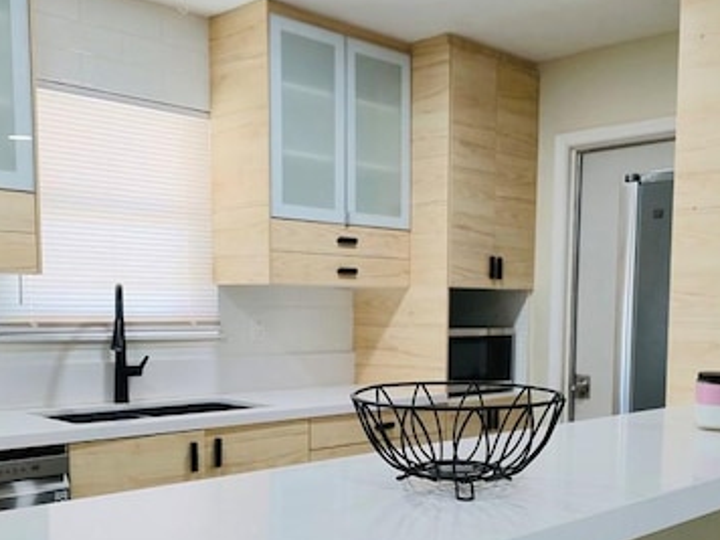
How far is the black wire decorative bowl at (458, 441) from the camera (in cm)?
107.7
